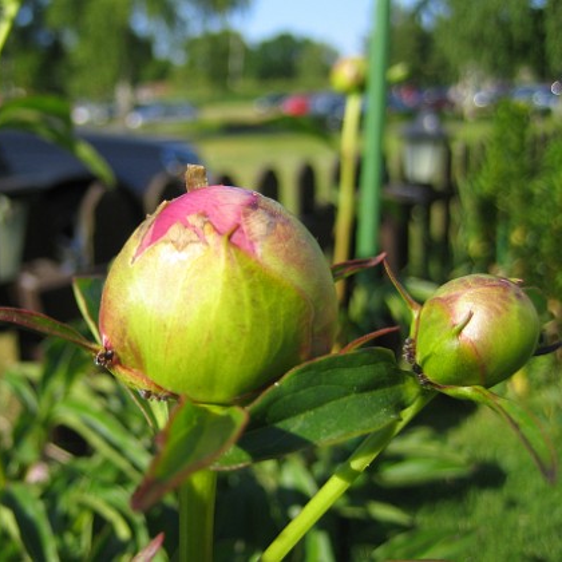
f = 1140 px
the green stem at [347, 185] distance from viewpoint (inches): 30.4
